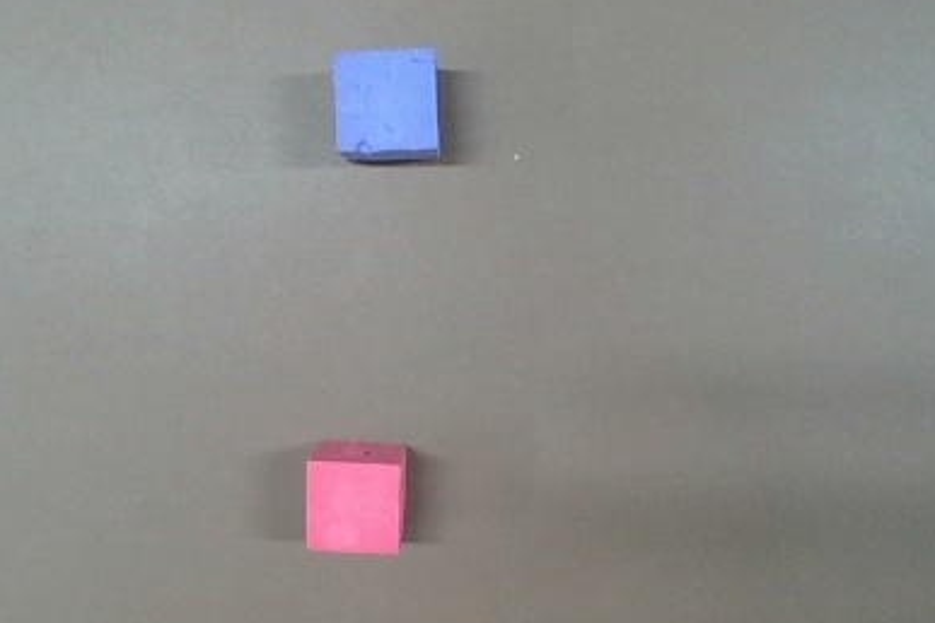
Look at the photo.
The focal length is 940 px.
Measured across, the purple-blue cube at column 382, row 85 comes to 6.1 cm.
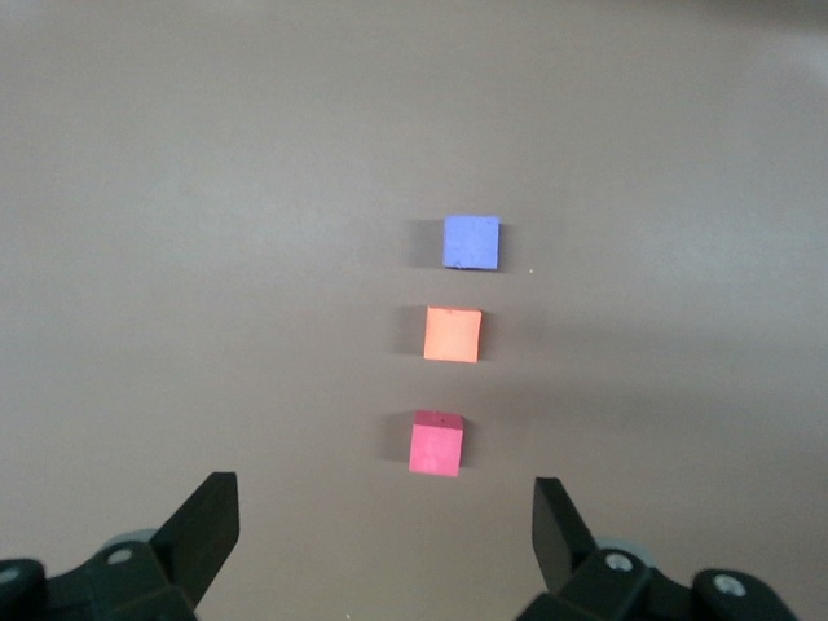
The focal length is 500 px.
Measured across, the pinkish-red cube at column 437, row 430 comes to 6.0 cm.
